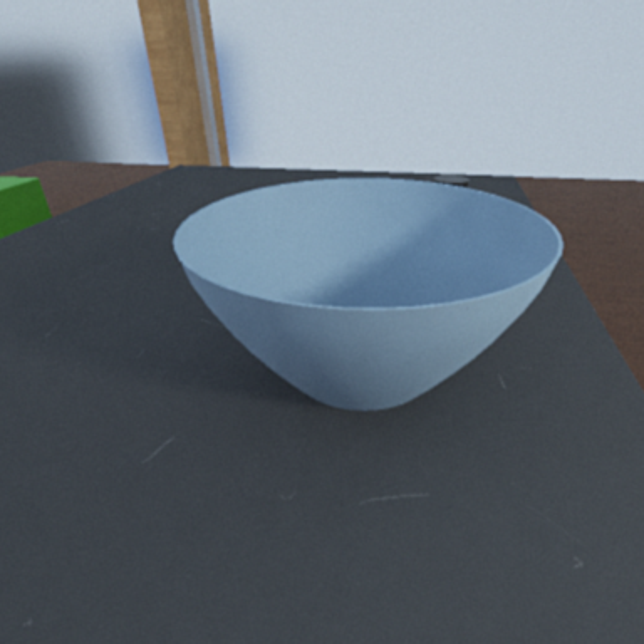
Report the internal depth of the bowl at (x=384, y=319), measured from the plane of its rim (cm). 11.4 cm
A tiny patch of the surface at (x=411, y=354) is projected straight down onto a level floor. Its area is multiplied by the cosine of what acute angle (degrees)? 66 degrees
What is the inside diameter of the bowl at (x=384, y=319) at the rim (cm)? 24.0 cm
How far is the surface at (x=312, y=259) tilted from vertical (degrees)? 31 degrees
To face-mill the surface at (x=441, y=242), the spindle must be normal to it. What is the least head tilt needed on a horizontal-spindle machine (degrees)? 27 degrees
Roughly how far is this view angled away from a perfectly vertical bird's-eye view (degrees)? 59 degrees
